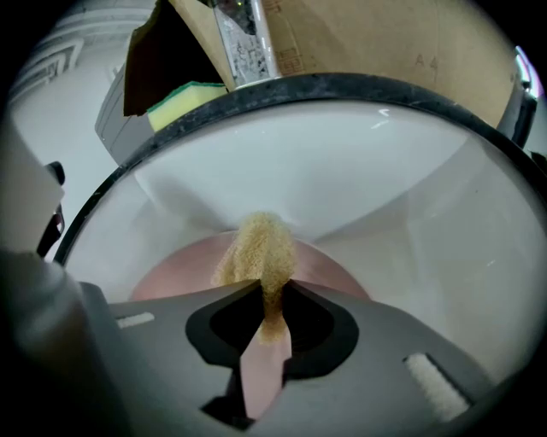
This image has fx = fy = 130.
<question>Find the distance between the spot at (344, 249) and the camera.</question>
<answer>4.9 inches</answer>
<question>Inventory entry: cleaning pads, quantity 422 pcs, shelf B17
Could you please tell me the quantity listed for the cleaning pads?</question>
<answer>422 pcs</answer>
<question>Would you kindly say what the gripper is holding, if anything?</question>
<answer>The gripper is holding a tan, spongy-looking piece of material.</answer>
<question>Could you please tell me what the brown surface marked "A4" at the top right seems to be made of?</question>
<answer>Cardboard</answer>
<question>quick q: the spot at (373, 243) under 10 inches from the cam?</question>
<answer>yes</answer>
<question>Are the camera and the spot at (171, 275) less than 3 inches apart?</question>
<answer>no</answer>
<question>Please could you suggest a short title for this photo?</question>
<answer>Gripper at a dark-rimmed white basin</answer>
